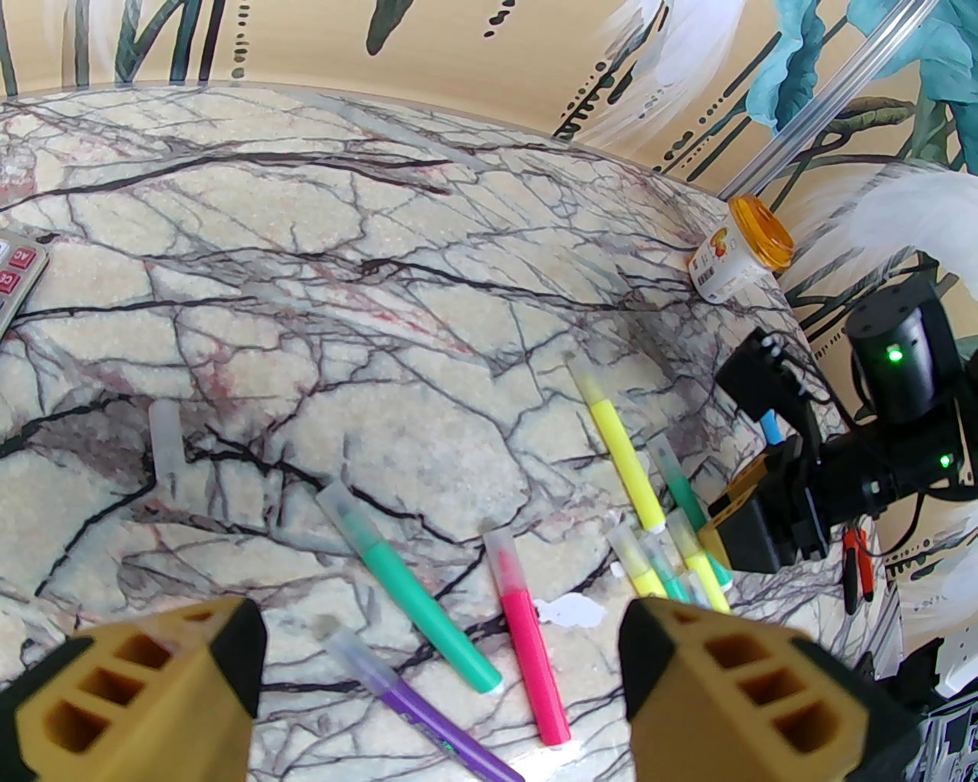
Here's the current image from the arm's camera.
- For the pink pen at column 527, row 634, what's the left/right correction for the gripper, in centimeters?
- Right: 5.1cm.
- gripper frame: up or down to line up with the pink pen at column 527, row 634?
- Down.
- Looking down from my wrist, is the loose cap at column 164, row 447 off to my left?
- Yes.
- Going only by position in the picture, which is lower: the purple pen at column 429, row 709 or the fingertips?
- The purple pen at column 429, row 709.
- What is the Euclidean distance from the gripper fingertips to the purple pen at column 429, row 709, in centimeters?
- Approx. 14.7cm.
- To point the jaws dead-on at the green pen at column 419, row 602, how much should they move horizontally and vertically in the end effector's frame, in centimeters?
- Left: 0.2cm; down: 11.1cm.
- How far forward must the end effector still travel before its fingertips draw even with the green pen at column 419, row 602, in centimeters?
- Approx. 8.6cm.
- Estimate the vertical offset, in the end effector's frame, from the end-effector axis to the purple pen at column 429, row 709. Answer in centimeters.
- Down: 14.1cm.
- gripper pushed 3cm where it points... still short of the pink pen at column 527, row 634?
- Yes.
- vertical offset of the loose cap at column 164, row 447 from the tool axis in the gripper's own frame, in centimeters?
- Down: 4.5cm.
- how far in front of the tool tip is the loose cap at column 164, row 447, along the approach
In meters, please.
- Approx. 0.118m.
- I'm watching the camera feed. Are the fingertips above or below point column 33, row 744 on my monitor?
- Above.
